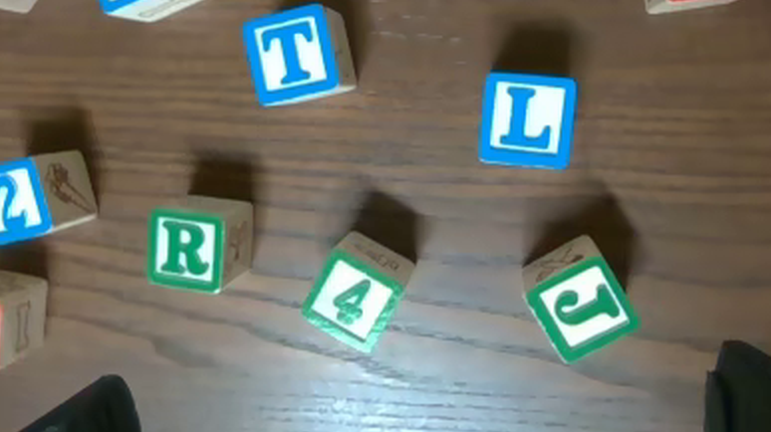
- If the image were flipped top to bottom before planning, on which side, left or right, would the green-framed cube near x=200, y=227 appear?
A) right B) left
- B
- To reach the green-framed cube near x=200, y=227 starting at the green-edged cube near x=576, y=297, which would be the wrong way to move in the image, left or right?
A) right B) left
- A
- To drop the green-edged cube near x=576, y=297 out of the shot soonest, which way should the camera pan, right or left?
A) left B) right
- A
